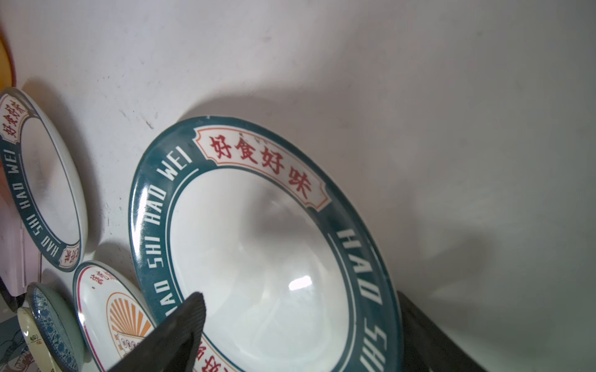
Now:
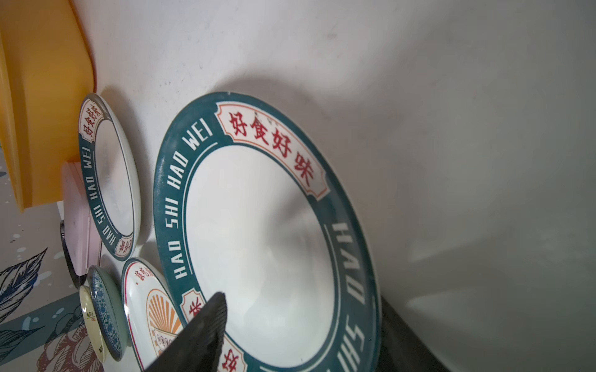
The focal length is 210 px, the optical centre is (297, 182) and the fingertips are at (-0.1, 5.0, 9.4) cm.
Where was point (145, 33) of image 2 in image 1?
[74, 23]
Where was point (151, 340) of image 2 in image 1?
[115, 344]
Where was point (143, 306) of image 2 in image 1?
[102, 311]
